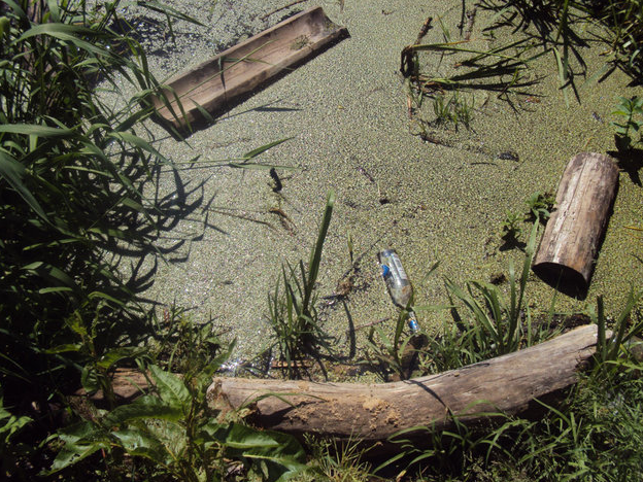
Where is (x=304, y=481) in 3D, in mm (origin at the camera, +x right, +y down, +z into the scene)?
(-42, 590, 1313)

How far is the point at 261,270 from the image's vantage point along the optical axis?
5.92ft

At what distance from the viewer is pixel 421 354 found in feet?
5.45

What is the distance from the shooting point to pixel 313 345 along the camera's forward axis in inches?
66.0

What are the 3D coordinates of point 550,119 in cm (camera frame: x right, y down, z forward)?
(96, -50, 221)

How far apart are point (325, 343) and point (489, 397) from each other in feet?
1.71

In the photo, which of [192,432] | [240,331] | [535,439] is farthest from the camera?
[240,331]

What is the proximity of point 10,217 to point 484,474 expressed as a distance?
1.36 meters

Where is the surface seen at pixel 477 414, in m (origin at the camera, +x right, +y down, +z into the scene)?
(0.40, 0.44, 1.35)

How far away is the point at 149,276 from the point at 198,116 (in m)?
0.70

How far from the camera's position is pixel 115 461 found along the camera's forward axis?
1271 millimetres

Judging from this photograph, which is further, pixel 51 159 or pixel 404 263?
pixel 404 263

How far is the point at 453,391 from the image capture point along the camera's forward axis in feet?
4.50

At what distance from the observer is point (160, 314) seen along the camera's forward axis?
1.71 metres

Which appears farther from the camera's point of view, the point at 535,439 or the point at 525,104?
the point at 525,104

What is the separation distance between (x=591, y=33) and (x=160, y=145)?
203cm

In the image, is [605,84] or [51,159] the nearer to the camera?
[51,159]

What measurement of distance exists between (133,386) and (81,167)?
617mm

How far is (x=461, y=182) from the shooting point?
2.02 m

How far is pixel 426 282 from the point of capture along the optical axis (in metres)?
1.78

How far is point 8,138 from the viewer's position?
1388mm

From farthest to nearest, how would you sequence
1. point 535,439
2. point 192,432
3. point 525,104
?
1. point 525,104
2. point 535,439
3. point 192,432

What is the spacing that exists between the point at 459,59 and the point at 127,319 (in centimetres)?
179
